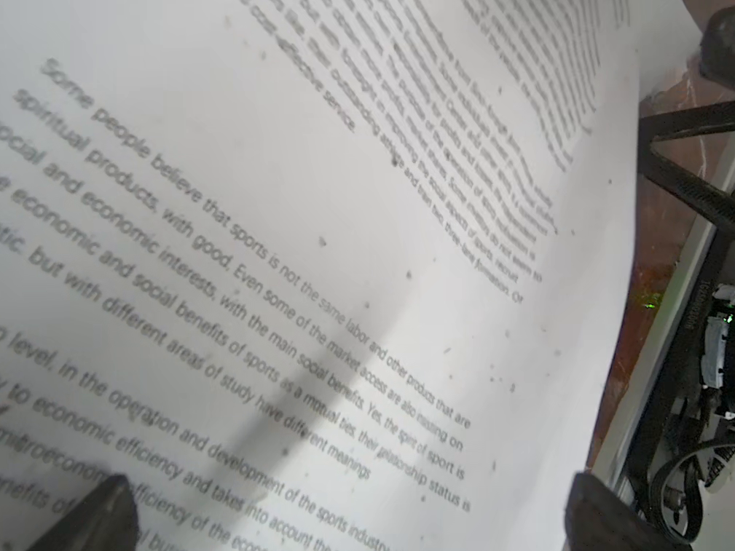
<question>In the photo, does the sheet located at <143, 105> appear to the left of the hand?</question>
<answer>Yep.</answer>
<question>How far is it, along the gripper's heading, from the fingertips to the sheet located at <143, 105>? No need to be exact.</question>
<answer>Around 3 cm.</answer>
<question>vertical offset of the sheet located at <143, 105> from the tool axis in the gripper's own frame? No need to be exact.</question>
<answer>6 cm up.</answer>
